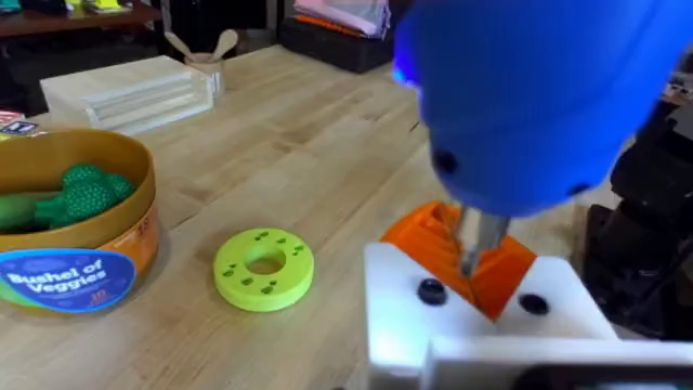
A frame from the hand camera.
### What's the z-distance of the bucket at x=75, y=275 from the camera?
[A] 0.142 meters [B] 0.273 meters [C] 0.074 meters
[B]

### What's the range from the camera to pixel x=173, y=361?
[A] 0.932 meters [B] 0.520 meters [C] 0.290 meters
[C]

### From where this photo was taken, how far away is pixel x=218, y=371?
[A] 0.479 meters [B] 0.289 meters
[B]

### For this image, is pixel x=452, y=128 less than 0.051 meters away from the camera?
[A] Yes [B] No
[B]

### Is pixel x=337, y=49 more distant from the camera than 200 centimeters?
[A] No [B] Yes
[A]

